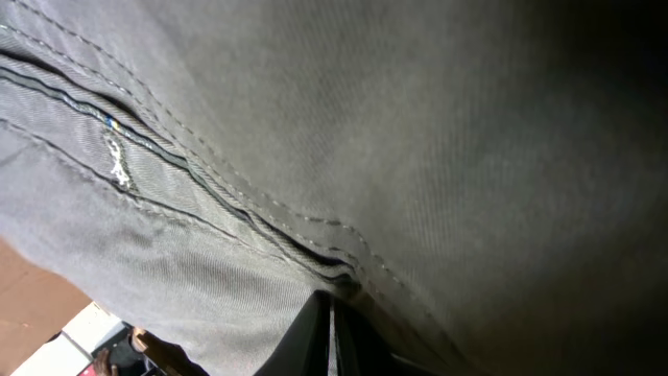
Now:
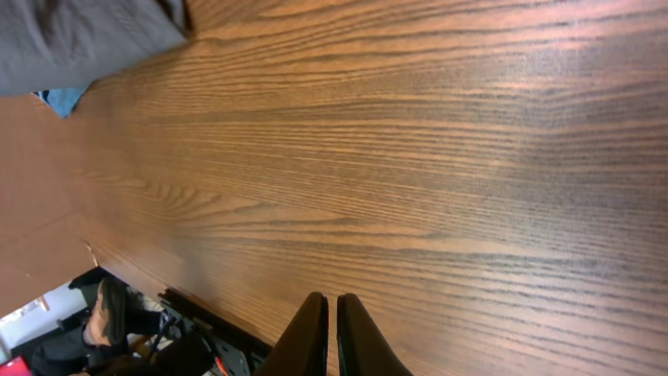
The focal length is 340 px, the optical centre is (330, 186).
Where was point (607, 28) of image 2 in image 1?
out of view
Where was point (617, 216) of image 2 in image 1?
out of view
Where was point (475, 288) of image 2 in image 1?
out of view
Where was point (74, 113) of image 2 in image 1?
out of view
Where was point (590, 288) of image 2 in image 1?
out of view
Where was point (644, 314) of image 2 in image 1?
out of view
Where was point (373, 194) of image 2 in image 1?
hidden
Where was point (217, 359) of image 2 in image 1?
out of view
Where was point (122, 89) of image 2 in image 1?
out of view
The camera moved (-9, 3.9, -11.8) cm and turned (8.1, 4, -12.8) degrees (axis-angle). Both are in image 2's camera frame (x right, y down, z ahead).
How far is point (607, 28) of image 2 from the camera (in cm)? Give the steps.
Same point in image 1: out of view, so can't triangulate
Depth by eye ≈ 14.7 cm
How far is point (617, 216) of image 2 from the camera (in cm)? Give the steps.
Same point in image 1: out of view, so can't triangulate
Depth by eye ≈ 16.7 cm
